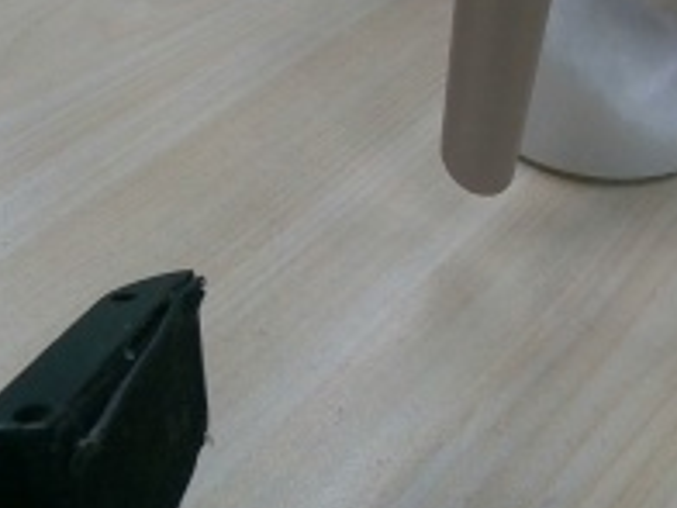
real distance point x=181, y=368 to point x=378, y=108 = 0.138 m
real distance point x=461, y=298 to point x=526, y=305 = 0.015 m
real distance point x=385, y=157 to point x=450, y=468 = 0.088 m
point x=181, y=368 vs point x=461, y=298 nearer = point x=181, y=368
